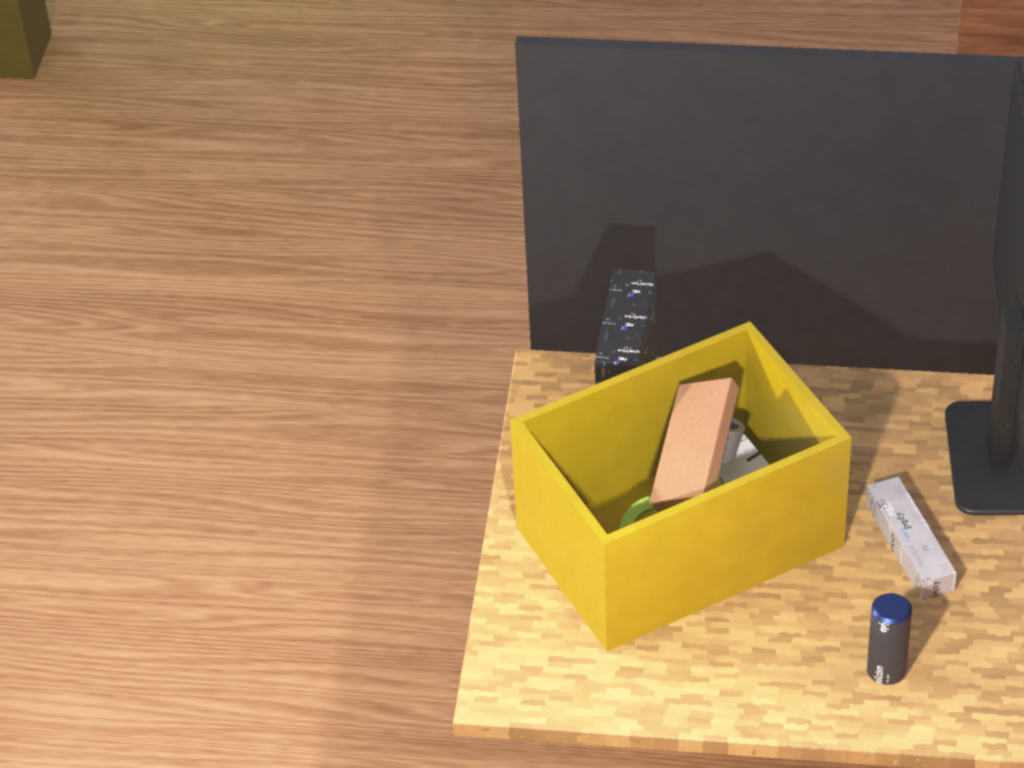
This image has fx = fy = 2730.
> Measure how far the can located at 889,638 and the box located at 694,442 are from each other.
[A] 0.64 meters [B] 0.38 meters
[B]
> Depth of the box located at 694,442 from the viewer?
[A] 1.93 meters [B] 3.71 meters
[B]
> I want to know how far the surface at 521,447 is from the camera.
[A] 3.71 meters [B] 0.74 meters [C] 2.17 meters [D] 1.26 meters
[A]
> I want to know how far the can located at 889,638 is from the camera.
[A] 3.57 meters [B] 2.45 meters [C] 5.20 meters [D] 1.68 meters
[A]
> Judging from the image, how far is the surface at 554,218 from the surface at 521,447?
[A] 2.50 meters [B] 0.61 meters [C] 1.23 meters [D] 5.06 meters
[B]
